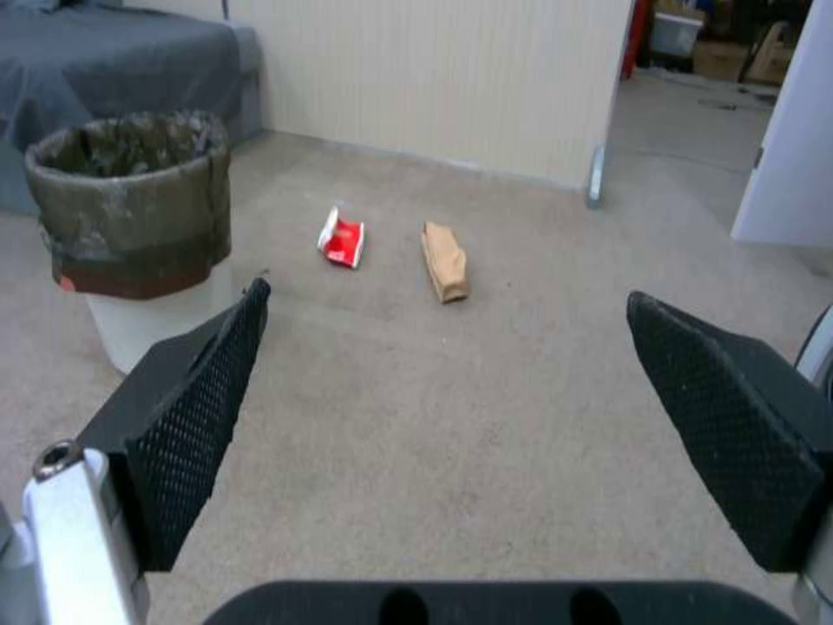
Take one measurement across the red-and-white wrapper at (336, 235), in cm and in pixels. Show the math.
Real span ≈ 9.4 cm
Endpoints: (323, 229), (361, 246)
Apparent span = √((361 - 323)² + (246 - 229)²) = 42 px
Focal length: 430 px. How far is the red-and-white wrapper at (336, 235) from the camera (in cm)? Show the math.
Depth = focal length × real span / apparent span = 430 × 9.4 / 42 = 96.2 cm
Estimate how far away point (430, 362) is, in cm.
75.5
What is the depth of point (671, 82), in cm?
331.3
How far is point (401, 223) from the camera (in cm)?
115.2
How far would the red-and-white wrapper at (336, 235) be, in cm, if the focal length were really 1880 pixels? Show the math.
Depth = focal length × real span / apparent span = 1880 × 9.4 / 42 = 420.8 cm
